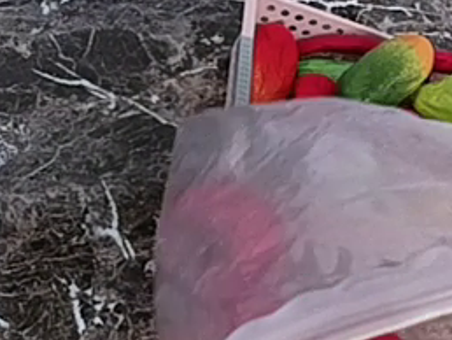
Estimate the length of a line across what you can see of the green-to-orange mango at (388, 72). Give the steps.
Physical span ≈ 5.0 cm
Edges: (371, 51), (407, 96)
Span in the image = √((407 - 371)² + (96 - 51)²) = 58 px
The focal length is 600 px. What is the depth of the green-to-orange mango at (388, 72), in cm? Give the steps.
Distance = focal length · physical span / span in the image = 600 · 5.0 / 58 = 51.7 cm
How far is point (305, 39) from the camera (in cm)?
57.9
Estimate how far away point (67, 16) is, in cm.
57.1
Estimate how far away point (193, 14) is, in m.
0.621
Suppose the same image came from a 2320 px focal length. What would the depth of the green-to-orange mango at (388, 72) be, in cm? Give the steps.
Distance = focal length · physical span / span in the image = 2320 · 5.0 / 58 = 200.0 cm
